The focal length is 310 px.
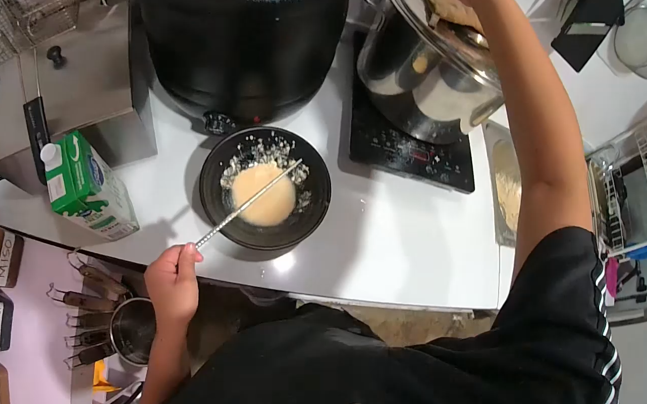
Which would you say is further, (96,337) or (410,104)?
(410,104)

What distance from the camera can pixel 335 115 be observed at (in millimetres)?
598

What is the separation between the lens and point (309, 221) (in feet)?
1.520

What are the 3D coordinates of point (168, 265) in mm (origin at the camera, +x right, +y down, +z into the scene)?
(-180, 76, 326)

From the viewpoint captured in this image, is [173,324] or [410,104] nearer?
[173,324]

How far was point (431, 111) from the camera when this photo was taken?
1.826ft

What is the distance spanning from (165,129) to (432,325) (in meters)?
1.440

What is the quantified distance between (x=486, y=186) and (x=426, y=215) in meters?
0.199

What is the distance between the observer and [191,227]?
46.6cm

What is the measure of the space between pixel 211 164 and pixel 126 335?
0.400m

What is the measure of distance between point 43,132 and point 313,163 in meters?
0.413

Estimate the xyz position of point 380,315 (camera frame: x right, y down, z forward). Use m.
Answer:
(0.276, 0.515, 1.346)

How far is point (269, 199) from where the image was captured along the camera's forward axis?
49.1cm

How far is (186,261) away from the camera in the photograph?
1.088ft

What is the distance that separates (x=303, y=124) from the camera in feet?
1.884

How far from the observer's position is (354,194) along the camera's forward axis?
0.580 metres

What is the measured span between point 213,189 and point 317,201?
15.9cm

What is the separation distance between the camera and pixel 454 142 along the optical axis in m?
0.583

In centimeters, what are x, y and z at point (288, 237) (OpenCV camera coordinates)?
(-5.2, 5.2, 45.7)

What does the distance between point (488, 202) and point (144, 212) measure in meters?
0.704
